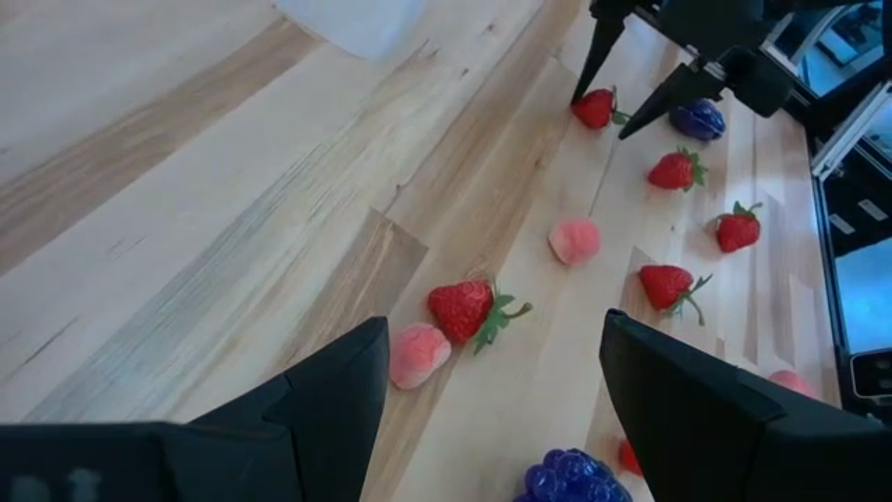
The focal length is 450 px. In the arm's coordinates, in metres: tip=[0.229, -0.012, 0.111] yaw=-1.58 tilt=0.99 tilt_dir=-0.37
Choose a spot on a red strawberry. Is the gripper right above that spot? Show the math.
Red strawberry: at (739, 232)
Where the gripper would land: (346, 422)
Offset right in the image ~ 0.312 m
Offset up in the image ~ 0.178 m
Image right, in the arm's axes = (cos(yaw), sin(yaw)) = (cos(-1.58), sin(-1.58)) = (-0.009, -1.000)
Image up, in the arm's axes = (-sin(yaw), cos(yaw)) = (1.000, -0.009)
Move = offset right * image right + offset up * image up = 0.312 * (-0.009, -1.000) + 0.178 * (1.000, -0.009) = (0.175, -0.314) m
Target = tip + move = (0.229, -0.012) + (0.175, -0.314) = (0.404, -0.326) m
Distance to move = sqrt(0.175**2 + (-0.314)**2) = 0.359 m
Lined up (within 0.02 m)? 0.359 >= 0.02, so no
